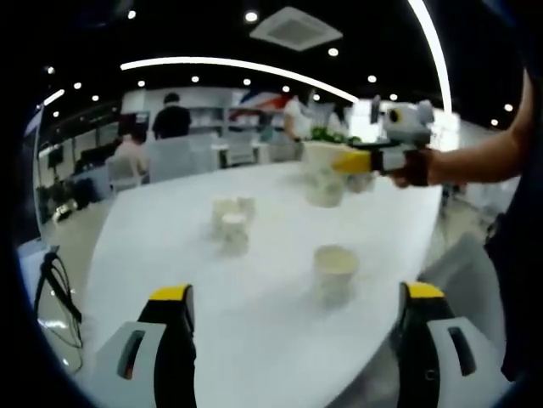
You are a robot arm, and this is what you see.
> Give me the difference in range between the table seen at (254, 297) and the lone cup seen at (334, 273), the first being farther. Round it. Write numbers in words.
Two inches.
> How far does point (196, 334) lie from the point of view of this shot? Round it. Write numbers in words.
Eight inches.
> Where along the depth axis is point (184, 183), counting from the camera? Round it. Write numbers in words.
Thirty-four inches.
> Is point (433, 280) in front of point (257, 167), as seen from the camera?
Yes.
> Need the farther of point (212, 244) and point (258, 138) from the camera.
Point (258, 138).
